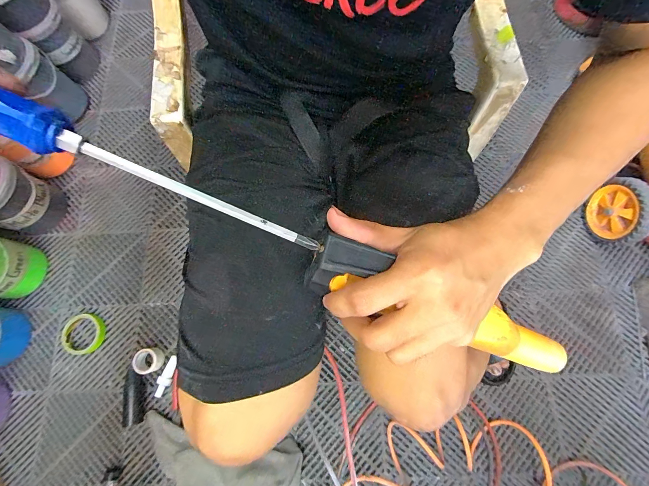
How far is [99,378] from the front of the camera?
2.316ft

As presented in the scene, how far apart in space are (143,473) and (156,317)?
1.103ft

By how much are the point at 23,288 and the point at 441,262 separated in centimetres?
99.7

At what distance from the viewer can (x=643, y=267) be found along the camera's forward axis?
73.4cm

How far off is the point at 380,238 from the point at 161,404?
745 mm

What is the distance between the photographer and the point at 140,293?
2.480 ft

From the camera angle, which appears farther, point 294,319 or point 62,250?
point 62,250

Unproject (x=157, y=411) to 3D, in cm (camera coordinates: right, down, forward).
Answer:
(-38.7, 39.0, 68.0)

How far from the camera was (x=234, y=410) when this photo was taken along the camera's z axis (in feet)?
0.651

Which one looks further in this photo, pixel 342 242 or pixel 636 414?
pixel 636 414

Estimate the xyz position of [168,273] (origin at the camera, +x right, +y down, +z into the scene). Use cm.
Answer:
(-40.8, 8.1, 76.8)

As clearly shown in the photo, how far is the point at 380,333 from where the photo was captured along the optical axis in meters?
0.188

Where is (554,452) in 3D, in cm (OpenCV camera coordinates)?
(49.5, 45.2, 63.2)

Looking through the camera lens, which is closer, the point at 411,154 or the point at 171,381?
the point at 411,154

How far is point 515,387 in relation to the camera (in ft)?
2.234

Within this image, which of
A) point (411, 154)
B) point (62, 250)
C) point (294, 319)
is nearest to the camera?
point (294, 319)

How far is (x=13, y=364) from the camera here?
71.7 centimetres

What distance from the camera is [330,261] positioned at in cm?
18.9

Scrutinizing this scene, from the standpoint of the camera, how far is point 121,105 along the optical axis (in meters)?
0.893

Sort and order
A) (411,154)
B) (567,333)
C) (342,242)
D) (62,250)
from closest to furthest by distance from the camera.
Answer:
(342,242) → (411,154) → (567,333) → (62,250)

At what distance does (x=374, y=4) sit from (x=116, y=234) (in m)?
0.851

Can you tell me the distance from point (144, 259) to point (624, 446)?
1.202 metres

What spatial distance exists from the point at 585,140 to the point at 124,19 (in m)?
1.348
